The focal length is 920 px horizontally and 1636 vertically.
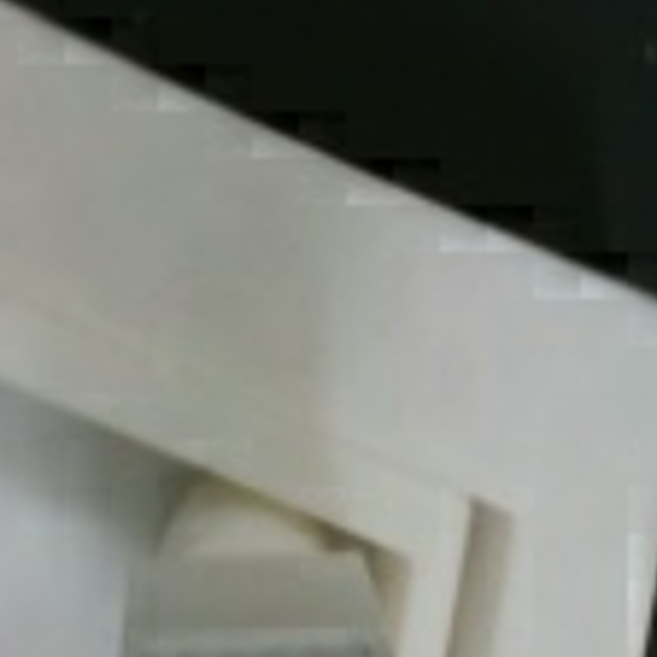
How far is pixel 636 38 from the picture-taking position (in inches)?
6.01

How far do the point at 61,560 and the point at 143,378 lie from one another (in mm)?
37

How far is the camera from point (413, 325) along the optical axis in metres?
0.122

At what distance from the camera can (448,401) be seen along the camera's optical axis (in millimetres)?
124

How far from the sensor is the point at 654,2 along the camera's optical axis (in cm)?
15.2

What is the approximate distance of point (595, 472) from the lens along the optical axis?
4.98 inches

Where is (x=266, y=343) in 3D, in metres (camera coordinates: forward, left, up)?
(0.120, 0.008, -0.001)

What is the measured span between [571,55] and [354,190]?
0.048 metres

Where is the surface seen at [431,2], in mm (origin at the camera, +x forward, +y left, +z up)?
(149, -16, 28)

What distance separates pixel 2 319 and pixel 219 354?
0.028 metres

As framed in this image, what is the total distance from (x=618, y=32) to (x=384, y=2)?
1.43 inches

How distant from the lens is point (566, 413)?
126mm

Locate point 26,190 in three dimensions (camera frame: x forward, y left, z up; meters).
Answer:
(0.116, 0.039, 0.010)

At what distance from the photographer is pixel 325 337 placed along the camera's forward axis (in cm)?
12.1

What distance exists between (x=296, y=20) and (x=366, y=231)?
0.034 metres

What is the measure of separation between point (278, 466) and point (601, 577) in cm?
4.4

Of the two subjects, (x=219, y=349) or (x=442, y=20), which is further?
(x=442, y=20)

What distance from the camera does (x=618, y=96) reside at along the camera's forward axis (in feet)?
0.501

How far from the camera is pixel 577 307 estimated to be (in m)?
0.125

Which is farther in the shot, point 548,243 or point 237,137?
point 548,243

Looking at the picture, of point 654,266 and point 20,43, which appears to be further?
point 654,266
